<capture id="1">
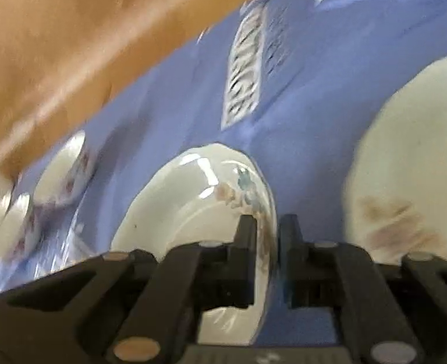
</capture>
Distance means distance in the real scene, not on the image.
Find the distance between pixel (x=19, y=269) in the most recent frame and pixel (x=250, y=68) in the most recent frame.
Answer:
13.5 inches.
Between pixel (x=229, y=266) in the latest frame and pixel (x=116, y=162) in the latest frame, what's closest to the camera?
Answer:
Pixel (x=229, y=266) in the latest frame.
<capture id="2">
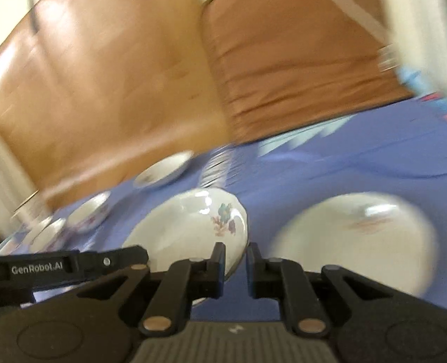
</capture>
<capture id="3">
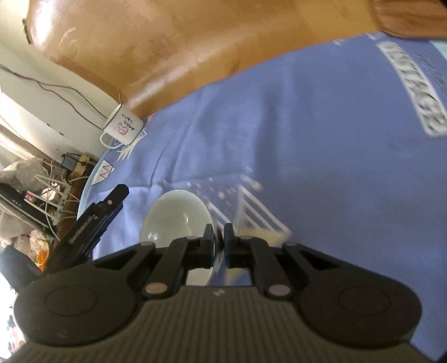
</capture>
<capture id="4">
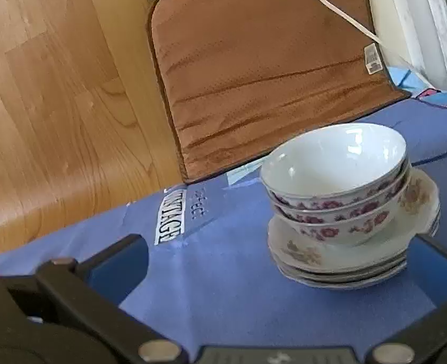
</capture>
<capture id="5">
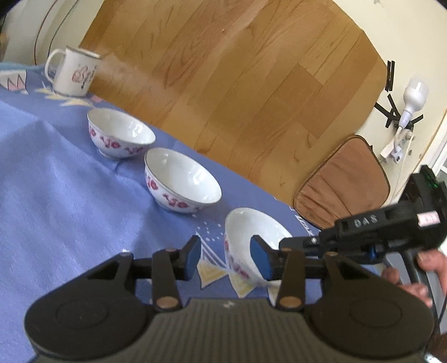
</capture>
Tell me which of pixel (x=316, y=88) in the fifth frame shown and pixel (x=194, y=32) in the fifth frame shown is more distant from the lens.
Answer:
Pixel (x=316, y=88) in the fifth frame shown.
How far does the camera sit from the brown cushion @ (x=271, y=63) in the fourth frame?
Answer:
23.5 inches.
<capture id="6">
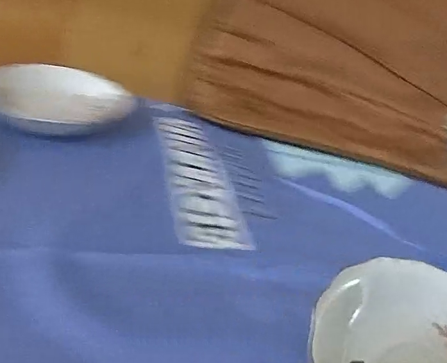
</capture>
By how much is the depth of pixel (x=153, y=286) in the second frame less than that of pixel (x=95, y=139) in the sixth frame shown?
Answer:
9.9 inches.
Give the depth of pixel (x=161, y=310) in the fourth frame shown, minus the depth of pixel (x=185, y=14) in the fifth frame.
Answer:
-1.7 inches.
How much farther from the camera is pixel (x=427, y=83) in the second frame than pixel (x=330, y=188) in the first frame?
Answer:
7.0 inches.
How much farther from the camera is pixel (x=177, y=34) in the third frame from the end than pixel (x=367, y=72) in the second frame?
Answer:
5.5 inches.
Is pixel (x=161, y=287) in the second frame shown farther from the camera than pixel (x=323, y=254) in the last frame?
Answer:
No.
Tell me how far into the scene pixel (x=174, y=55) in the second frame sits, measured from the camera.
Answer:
19.1 inches.
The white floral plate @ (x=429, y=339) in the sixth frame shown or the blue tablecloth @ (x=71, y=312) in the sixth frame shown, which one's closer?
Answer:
The white floral plate.
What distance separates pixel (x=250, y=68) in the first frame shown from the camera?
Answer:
13.4 inches.
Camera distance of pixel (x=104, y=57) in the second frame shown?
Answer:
19.3 inches.
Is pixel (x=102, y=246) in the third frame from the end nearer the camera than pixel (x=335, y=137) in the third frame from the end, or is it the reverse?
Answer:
Pixel (x=335, y=137) in the third frame from the end.
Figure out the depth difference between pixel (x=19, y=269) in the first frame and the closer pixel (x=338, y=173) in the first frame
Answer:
9.5 inches.
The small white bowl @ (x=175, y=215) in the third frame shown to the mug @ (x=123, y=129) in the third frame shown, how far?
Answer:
15.3 inches.
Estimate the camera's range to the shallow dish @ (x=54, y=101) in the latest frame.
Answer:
14.1 inches.
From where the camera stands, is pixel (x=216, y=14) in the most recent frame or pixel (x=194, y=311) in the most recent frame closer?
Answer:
Pixel (x=194, y=311) in the most recent frame.
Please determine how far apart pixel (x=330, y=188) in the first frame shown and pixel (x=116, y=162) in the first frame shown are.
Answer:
10.5 inches.
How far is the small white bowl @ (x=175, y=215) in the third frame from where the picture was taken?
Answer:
6.8 inches.
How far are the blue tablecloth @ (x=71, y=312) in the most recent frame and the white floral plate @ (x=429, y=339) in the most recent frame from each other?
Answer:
5.9 inches.
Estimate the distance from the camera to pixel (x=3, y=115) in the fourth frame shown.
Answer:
23.5 inches.
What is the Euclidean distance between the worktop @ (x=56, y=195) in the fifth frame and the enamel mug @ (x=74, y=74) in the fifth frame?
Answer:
10.6 inches.
